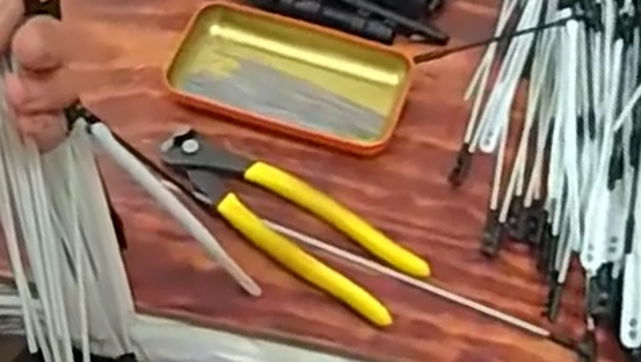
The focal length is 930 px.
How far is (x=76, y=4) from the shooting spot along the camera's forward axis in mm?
633

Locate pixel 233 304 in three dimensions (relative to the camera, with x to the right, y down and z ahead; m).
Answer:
(-0.048, 0.068, 0.515)

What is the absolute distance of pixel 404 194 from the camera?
1.793 ft

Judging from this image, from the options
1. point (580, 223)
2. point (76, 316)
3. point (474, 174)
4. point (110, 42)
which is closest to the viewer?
point (76, 316)

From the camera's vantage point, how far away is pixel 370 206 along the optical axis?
543 millimetres

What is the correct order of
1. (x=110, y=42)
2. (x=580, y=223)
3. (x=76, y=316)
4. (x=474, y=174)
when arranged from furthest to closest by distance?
(x=110, y=42) → (x=474, y=174) → (x=580, y=223) → (x=76, y=316)

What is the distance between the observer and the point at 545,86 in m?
0.561

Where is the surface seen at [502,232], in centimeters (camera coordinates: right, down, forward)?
(10.3, 2.9, 52.8)

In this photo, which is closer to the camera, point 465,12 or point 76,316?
point 76,316

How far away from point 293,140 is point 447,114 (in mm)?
99

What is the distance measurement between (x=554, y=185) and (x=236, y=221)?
18.1 cm

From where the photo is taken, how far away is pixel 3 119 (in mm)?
391

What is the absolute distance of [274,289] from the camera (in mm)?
519

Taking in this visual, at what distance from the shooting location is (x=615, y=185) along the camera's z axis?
0.509 m

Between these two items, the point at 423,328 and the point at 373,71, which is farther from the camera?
the point at 373,71

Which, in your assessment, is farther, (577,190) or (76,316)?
(577,190)

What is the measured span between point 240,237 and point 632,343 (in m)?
0.218

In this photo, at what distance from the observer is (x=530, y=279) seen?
518mm

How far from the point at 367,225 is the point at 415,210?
0.030 m

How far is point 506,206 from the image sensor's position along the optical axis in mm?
533

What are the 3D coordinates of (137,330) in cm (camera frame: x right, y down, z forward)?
(-10.3, 8.4, 52.3)

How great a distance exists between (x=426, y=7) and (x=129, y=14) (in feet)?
0.655

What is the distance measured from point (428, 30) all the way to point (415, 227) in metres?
0.144
